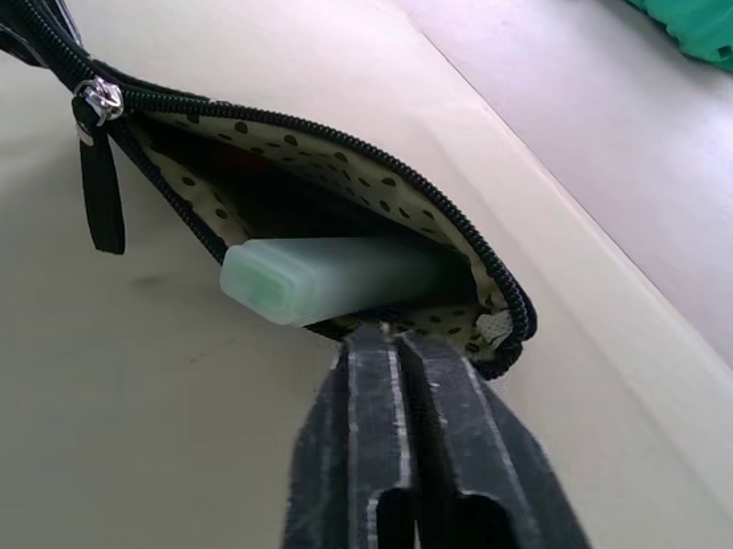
[request] Say the depth of pixel (723, 394).
[reply] 23.0 centimeters.
[request] Say the depth of pixel (280, 288).
[reply] 14.0 centimeters.
[request] Say the depth of the highlighter seen at (333, 275).
[reply] 14.1 centimeters.
[request] Say the depth of pixel (260, 19).
[reply] 32.5 centimeters.
[request] Say the depth of pixel (470, 134).
[reply] 30.1 centimeters.
[request] Say the depth of pixel (673, 212).
[reply] 29.8 centimeters.
